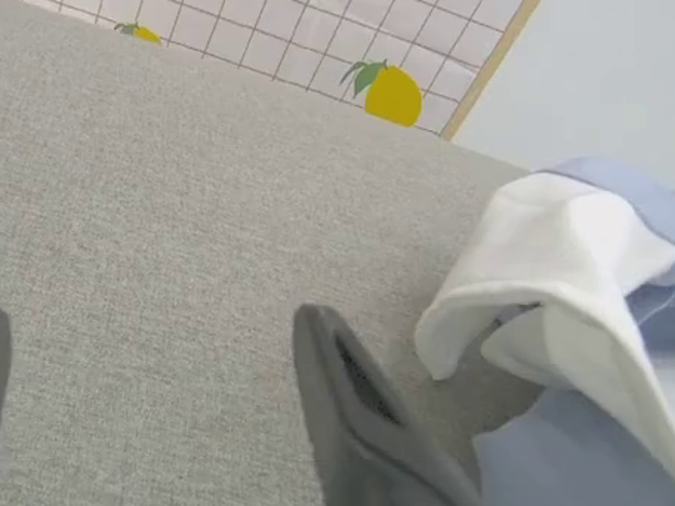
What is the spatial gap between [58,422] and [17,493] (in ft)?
0.079

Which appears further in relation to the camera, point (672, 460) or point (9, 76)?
point (9, 76)

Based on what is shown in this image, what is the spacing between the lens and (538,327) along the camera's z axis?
0.712 feet

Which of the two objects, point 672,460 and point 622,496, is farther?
point 622,496

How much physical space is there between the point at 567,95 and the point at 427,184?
0.800 metres

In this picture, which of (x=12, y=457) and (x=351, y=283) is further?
(x=351, y=283)

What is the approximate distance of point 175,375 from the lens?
8.49 inches

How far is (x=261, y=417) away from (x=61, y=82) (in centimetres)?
20.1

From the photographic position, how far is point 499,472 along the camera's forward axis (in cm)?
23.1

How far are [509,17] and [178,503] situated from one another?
0.912 metres

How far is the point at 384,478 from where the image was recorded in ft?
0.273

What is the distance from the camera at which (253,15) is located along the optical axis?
3.057 feet

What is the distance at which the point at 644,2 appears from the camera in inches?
42.38

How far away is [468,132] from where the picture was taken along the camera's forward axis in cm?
114.4

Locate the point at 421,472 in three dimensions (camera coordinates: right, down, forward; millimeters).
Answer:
(9, 24, 82)

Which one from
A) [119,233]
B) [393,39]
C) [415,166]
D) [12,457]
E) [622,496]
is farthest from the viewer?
[393,39]

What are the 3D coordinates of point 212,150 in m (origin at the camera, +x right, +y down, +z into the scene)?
(-0.057, -0.048, 0.334)

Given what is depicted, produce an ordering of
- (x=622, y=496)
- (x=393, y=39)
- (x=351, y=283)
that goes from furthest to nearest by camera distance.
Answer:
(x=393, y=39)
(x=351, y=283)
(x=622, y=496)

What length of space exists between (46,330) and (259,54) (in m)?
0.807

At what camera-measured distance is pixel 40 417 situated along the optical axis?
0.597ft

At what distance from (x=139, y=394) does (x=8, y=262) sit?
0.206ft

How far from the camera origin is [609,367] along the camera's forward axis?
0.181 meters

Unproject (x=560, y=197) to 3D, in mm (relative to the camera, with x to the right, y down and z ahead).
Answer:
(67, -17, 255)
